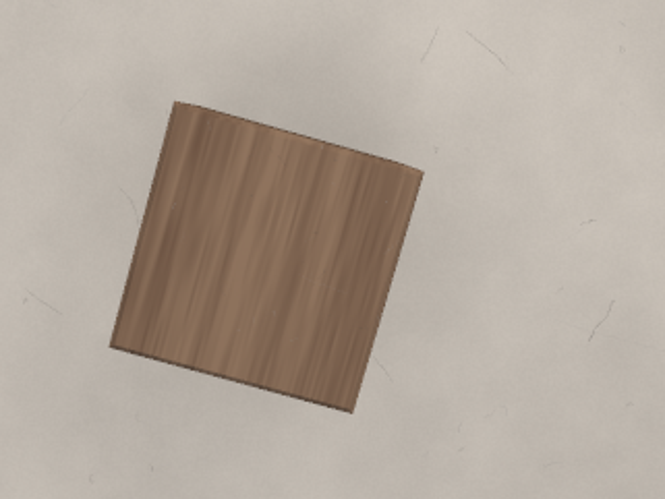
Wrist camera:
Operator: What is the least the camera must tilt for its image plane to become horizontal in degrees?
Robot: 8 degrees.
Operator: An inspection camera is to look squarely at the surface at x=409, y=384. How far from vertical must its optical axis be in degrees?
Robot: 0 degrees.
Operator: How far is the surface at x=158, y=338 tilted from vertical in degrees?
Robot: 90 degrees.
